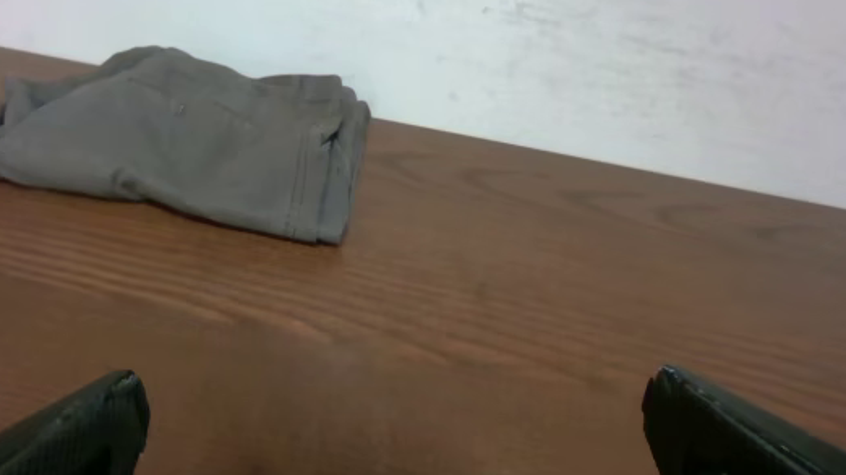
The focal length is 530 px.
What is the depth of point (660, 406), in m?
0.090
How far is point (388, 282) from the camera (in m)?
0.375
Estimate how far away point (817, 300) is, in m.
0.447
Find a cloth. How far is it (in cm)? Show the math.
Pixel: (190, 136)
Edge pixels: (7, 96), (358, 166)
Span in pixels = sqrt((358 - 7)**2 + (166 - 96)**2) = 358 px
Actual span ~ 28.4 cm
Distance = focal length * actual span / span in pixels = 530 * 28.4 / 358 = 42.0 cm
